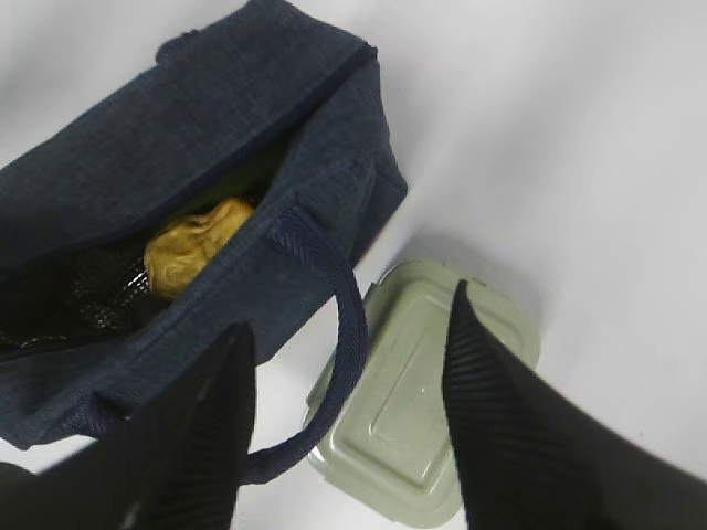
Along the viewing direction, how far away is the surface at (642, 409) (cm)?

Approx. 35.9 cm

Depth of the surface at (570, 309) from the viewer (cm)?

Approx. 37.0 cm

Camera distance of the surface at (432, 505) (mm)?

Approx. 310 mm

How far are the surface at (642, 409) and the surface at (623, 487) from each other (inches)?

Approx. 13.4 in

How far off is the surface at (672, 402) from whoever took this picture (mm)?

Approx. 357 mm

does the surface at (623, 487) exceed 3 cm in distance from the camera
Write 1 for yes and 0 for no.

1

